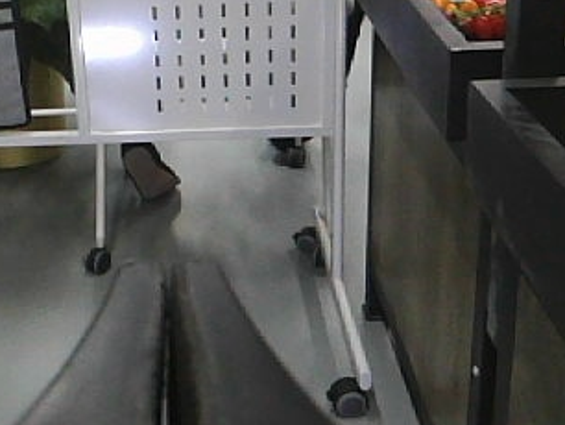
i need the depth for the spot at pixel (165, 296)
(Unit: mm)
106 mm
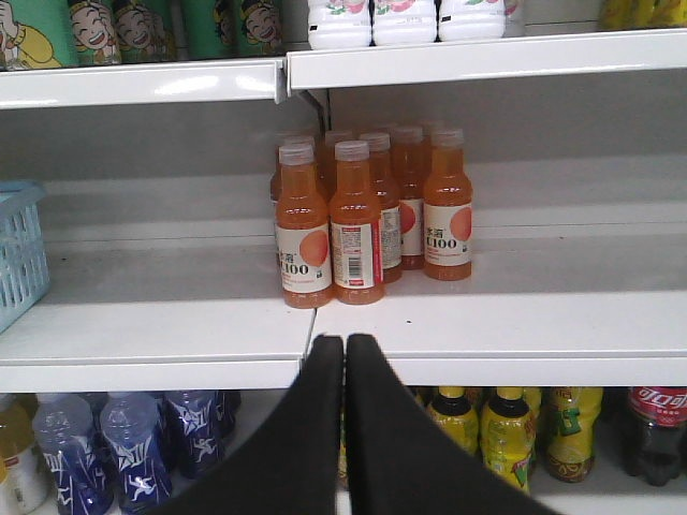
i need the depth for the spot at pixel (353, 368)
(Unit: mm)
99 mm
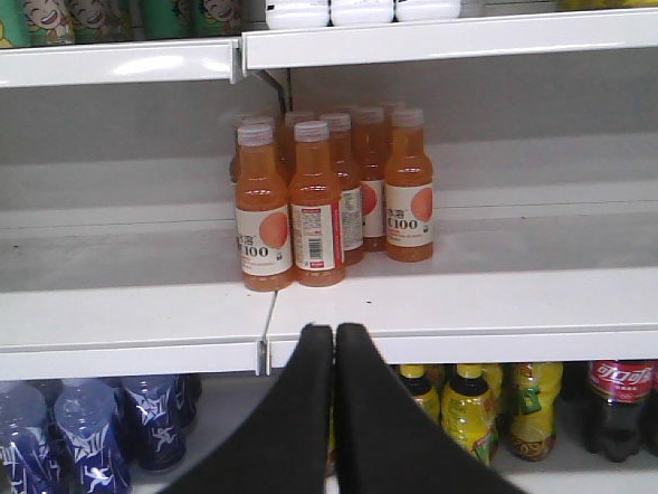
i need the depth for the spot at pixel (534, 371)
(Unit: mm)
733 mm
